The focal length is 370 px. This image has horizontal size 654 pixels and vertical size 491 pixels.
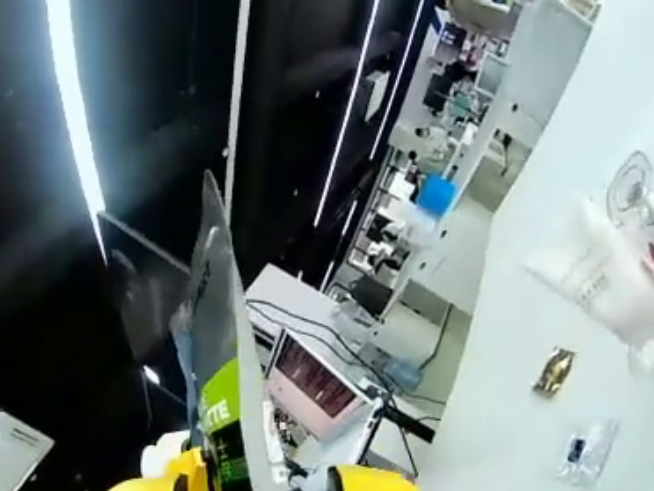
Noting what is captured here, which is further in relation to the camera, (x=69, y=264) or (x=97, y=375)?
(x=97, y=375)

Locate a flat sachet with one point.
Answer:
[586, 451]

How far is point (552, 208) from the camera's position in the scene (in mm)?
648

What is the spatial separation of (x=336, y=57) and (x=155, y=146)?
99.17 inches

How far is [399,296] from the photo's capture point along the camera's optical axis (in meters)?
3.635

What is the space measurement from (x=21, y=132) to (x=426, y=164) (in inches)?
190.53

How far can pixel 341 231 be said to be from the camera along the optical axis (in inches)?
218.91

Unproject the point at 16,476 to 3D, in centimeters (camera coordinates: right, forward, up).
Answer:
(-239.8, 170.0, -175.4)

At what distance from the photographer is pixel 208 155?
2864mm

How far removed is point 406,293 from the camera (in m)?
3.669

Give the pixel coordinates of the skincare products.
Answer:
(647, 284)

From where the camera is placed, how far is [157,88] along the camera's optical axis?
2085mm

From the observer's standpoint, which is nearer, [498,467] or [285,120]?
[498,467]

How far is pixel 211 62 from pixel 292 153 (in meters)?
1.783

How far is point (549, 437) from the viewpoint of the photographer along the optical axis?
1.003ft

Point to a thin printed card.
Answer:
(234, 451)

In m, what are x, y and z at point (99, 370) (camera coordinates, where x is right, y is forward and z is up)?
(-1.934, 2.597, -1.032)

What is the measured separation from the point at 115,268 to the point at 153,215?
2.072m

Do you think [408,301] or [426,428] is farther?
[408,301]

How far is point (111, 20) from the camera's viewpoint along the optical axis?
1.522m
